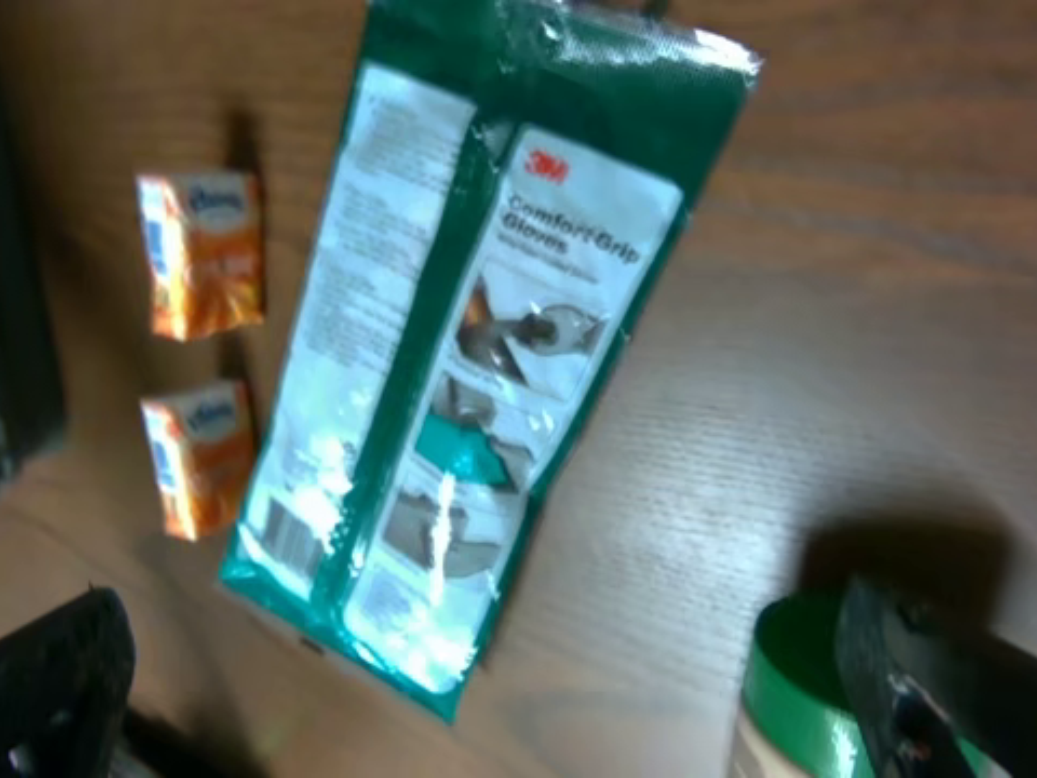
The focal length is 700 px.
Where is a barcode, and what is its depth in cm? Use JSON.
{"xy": [292, 543], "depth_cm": 33.2}
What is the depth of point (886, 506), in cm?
22.6
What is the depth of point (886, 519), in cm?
22.7
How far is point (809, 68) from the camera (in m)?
0.21
